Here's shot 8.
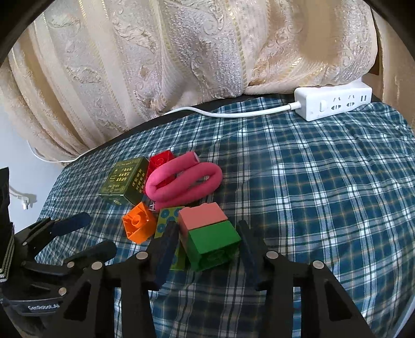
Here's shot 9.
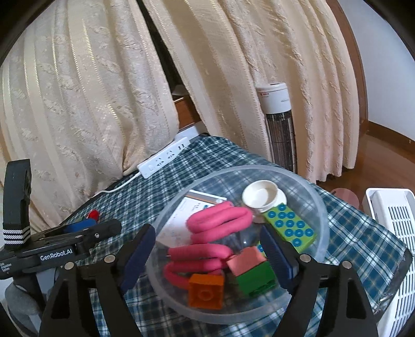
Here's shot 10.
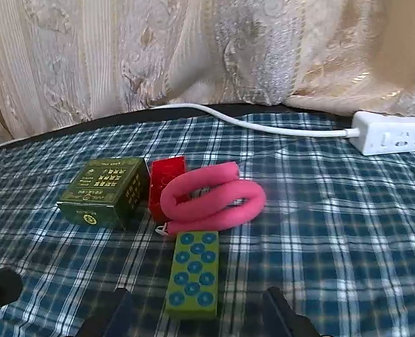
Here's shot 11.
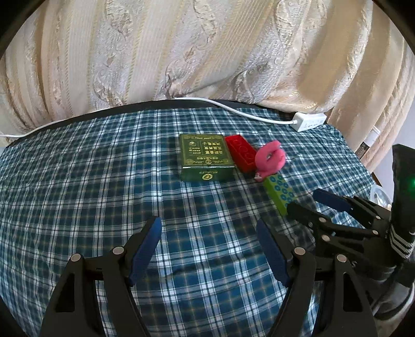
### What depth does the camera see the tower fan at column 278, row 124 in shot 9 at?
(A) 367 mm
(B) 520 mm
B

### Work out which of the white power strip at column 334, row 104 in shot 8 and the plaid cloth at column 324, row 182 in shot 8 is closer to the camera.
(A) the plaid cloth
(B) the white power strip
A

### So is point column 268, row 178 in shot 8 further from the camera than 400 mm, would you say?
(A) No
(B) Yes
A

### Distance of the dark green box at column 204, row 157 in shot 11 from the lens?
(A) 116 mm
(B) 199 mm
B

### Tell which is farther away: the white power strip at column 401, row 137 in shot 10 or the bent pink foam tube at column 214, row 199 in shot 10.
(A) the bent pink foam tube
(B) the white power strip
B

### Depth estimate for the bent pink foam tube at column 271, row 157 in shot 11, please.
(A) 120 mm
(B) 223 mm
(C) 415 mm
B

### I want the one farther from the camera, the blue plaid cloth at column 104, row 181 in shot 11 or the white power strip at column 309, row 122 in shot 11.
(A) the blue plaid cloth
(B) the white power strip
B

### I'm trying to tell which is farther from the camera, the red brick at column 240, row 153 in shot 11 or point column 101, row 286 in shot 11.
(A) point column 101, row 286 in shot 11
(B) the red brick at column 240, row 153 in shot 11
B

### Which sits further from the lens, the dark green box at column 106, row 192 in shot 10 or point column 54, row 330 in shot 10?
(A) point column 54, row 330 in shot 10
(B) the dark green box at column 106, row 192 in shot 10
B

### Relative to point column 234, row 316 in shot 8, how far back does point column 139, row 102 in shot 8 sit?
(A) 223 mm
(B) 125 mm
A

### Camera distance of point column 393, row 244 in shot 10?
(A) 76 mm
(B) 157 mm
B

